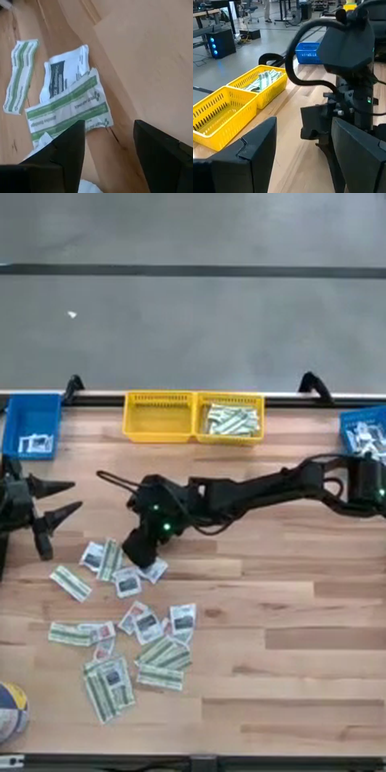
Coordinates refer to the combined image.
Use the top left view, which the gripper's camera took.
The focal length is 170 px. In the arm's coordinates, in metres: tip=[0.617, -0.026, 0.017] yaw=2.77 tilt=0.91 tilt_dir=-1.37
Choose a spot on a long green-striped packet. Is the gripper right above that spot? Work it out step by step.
Long green-striped packet: at (68, 108)
Spot straight below the gripper: (120, 128)
Error right in the image ~ -0.042 m
Error up in the image ~ 0.020 m
Image right, in the arm's axes = (cos(yaw), sin(yaw)) = (cos(2.77), sin(2.77)) = (-0.932, 0.363)
Image up, in the arm's axes = (-sin(yaw), cos(yaw)) = (-0.363, -0.932)
Move = error right * image right + error up * image up = -0.042 * (-0.932, 0.363) + 0.020 * (-0.363, -0.932) = (0.032, -0.034) m
Goal = tip + move = (0.617, -0.026) + (0.032, -0.034) = (0.649, -0.060) m
Length of the move = sqrt(0.032**2 + (-0.034)**2) = 0.047 m
Lined up (within 0.02 m)? 0.047 >= 0.02, so no
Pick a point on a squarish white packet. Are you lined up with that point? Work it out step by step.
Squarish white packet: at (62, 76)
Spot straight below the gripper: (120, 128)
Error right in the image ~ -0.050 m
Error up in the image ~ 0.051 m
Image right, in the arm's axes = (cos(yaw), sin(yaw)) = (cos(2.77), sin(2.77)) = (-0.932, 0.363)
Image up, in the arm's axes = (-sin(yaw), cos(yaw)) = (-0.363, -0.932)
Move = error right * image right + error up * image up = -0.050 * (-0.932, 0.363) + 0.051 * (-0.363, -0.932) = (0.028, -0.066) m
Goal = tip + move = (0.617, -0.026) + (0.028, -0.066) = (0.645, -0.092) m
Length of the move = sqrt(0.028**2 + (-0.066)**2) = 0.072 m
Lined up (within 0.02 m)? 0.072 >= 0.02, so no
